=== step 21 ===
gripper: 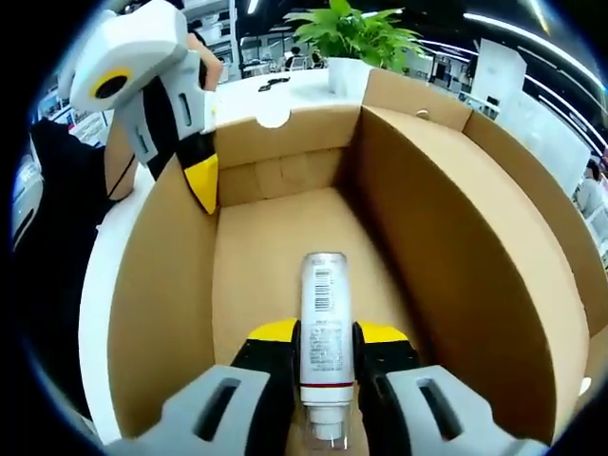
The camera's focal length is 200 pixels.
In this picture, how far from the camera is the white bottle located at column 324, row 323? About 3.9 inches.
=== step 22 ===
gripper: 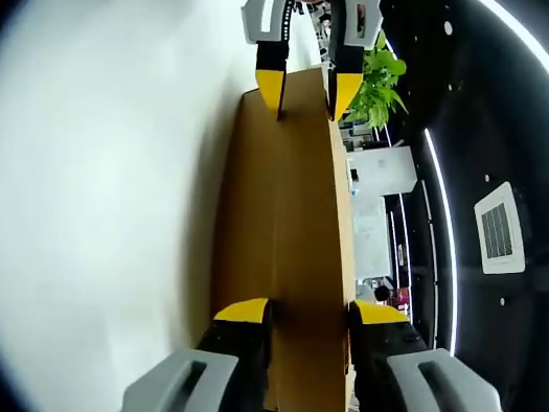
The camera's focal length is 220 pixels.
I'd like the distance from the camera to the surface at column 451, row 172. About 110.9 inches.
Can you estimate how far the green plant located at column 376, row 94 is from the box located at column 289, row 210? About 27.0 inches.
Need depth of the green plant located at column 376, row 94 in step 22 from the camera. About 24.0 inches.
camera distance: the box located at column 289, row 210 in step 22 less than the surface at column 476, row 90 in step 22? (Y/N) Y.
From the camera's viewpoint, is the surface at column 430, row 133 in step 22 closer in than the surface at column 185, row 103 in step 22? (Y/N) N.
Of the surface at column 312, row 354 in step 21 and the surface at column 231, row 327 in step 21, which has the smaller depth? The surface at column 312, row 354 in step 21.
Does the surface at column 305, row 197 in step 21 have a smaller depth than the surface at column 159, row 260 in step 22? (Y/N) N.
